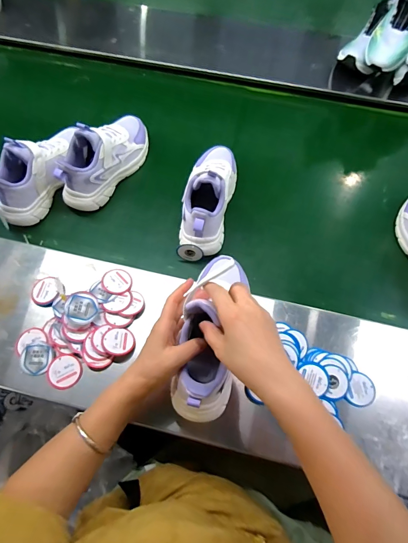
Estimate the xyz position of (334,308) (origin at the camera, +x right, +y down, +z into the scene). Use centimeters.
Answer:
(22.9, 6.5, 56.9)

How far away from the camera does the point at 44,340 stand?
49.8cm

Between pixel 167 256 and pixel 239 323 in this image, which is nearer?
pixel 239 323

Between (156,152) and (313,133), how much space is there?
0.354 metres

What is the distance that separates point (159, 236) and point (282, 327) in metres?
0.285

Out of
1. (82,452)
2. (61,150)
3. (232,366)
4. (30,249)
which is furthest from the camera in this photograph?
(61,150)

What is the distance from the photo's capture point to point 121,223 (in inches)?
25.09

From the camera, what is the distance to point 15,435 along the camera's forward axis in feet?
2.288

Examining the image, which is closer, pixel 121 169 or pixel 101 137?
pixel 101 137

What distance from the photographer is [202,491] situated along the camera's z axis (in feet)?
1.493

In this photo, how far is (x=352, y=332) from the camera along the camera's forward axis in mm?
523

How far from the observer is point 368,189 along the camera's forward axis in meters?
0.669

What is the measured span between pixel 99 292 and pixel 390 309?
0.501 meters

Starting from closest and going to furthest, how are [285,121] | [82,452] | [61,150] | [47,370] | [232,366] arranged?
[232,366] < [82,452] < [47,370] < [61,150] < [285,121]

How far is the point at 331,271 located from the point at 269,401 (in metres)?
0.368

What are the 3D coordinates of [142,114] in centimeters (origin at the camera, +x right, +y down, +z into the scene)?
(-14.5, -37.2, 76.3)

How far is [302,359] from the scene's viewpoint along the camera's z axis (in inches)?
19.39

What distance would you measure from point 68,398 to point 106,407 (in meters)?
0.119

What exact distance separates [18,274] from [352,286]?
588 mm

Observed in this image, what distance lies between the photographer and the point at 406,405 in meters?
0.465

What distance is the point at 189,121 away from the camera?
76.1 centimetres

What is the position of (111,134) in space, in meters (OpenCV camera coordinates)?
(-0.179, -0.267, 0.628)

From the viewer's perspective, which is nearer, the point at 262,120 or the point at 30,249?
the point at 30,249
